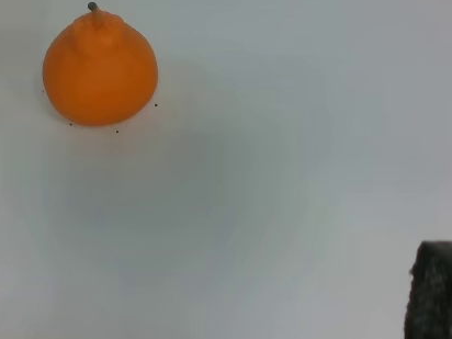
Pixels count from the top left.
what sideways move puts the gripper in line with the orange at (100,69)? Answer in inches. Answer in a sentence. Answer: Measured sideways from the fingers, the position of the orange at (100,69) is 0.7 inches to the left.
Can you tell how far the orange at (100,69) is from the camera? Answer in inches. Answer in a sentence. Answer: In camera coordinates, the orange at (100,69) has a depth of 17.9 inches.
